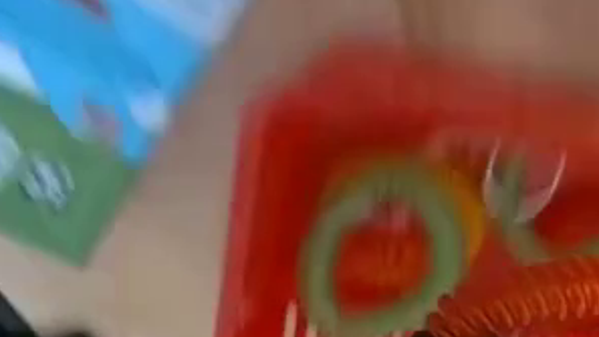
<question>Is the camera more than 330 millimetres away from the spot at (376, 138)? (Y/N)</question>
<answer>N</answer>
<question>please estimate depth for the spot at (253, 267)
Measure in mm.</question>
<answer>153 millimetres</answer>
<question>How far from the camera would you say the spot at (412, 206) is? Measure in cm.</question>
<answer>17.1 centimetres</answer>
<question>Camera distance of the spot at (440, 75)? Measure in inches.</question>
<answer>6.9 inches</answer>
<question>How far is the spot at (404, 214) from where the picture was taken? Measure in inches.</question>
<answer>6.8 inches</answer>
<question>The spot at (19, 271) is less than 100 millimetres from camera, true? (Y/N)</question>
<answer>N</answer>
